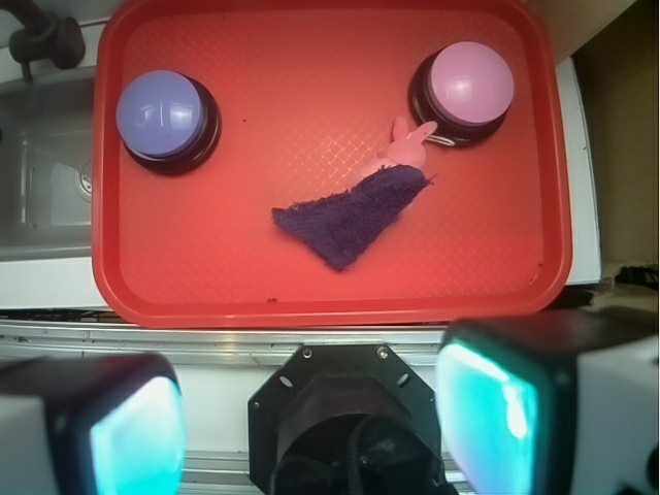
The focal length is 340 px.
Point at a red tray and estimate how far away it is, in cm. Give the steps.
Location: (309, 278)
Edges: (94, 163), (565, 163)
Size in pixels = 565 - 94 = 471 px
True size ≈ 41.9 cm
Depth = focal length * true size / size in pixels = 340 * 41.9 / 471 = 30.2 cm
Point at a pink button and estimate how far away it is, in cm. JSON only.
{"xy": [471, 85], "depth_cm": 27.3}
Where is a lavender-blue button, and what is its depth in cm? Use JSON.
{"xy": [160, 111], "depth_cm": 26.5}
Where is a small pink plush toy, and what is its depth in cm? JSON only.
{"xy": [407, 142], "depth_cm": 29.0}
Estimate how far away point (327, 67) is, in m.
0.304
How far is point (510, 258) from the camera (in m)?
0.301
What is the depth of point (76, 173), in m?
0.306
